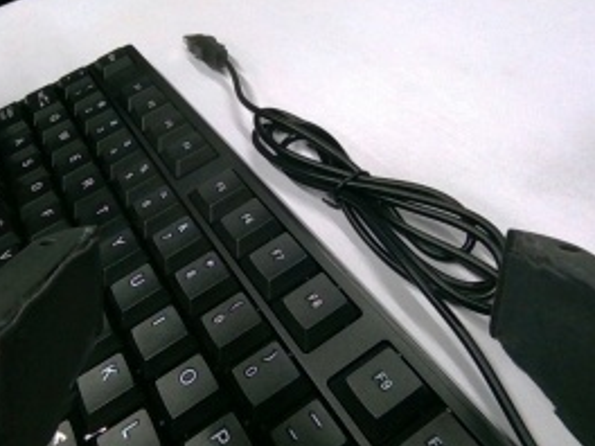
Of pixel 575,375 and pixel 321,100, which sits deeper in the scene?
pixel 321,100
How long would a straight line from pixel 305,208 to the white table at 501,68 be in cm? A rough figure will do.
roughly 12 centimeters
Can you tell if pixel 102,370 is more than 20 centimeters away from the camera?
no
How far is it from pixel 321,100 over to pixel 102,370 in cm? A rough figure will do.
roughly 16 centimeters
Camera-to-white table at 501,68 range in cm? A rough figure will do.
roughly 23 centimeters
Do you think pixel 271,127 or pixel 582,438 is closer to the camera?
pixel 582,438
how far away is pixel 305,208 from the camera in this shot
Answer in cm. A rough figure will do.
roughly 19 centimeters
